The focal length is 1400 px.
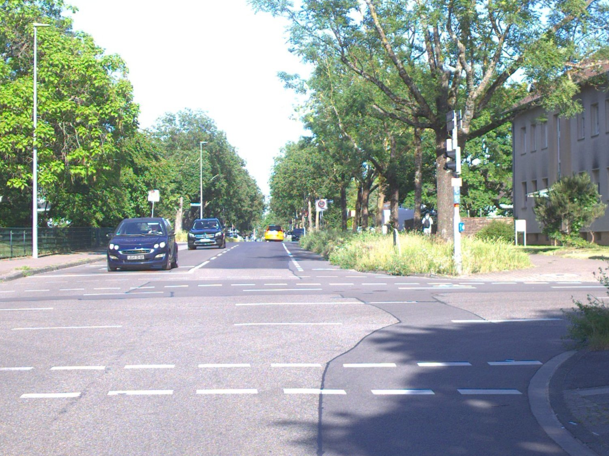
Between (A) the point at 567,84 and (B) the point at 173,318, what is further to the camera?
(A) the point at 567,84

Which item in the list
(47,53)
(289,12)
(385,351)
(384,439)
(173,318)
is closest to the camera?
(384,439)

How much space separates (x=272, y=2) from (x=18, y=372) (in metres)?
26.7

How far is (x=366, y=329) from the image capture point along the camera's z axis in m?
17.7

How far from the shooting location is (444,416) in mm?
10352

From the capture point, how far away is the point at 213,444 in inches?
354

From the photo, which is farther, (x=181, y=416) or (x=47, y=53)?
(x=47, y=53)

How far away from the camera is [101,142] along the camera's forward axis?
54.2m

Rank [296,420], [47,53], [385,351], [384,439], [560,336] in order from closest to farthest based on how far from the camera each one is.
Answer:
[384,439], [296,420], [385,351], [560,336], [47,53]

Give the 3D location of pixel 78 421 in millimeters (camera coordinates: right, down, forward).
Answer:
(-1605, 1368, 9904)

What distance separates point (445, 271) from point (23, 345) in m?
18.2

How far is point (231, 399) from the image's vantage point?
11126mm

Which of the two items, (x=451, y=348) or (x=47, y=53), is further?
(x=47, y=53)

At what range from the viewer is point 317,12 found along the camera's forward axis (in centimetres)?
3998

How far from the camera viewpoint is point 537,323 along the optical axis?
18.6m

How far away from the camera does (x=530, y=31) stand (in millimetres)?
35754

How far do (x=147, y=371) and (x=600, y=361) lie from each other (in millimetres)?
4352

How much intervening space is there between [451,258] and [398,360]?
63.8 feet

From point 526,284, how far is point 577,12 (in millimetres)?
9943

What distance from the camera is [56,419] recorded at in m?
10.1

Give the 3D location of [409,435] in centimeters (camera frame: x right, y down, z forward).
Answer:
(70, 138, 936)

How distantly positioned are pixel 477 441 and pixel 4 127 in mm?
42907

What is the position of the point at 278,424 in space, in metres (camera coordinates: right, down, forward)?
(-0.18, 1.37, 9.78)
